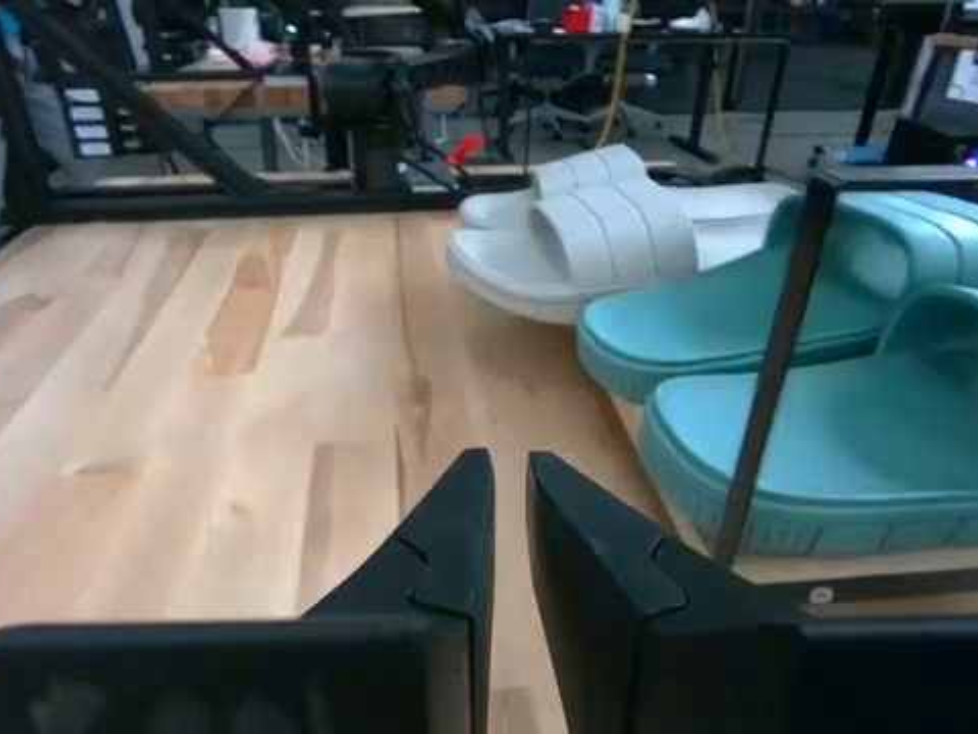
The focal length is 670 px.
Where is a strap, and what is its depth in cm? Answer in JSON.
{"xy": [612, 231], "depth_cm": 39.2}
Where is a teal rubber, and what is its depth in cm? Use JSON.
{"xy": [942, 445], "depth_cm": 24.8}
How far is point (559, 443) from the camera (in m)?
0.367
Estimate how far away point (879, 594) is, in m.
0.238
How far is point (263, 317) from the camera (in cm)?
50.2
